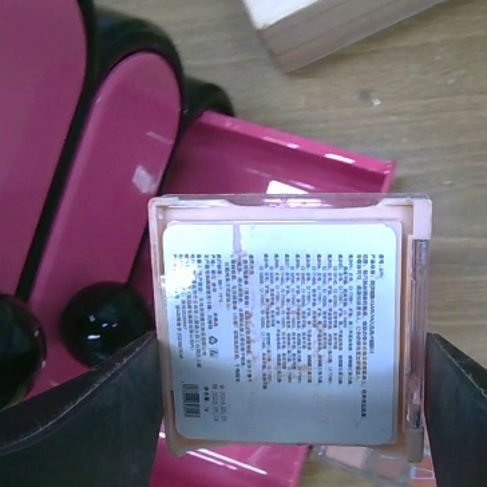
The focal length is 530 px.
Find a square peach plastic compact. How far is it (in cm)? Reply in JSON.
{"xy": [281, 323], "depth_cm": 13.4}
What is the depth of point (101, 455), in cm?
10.0
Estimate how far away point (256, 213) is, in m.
0.13
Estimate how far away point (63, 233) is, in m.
0.15
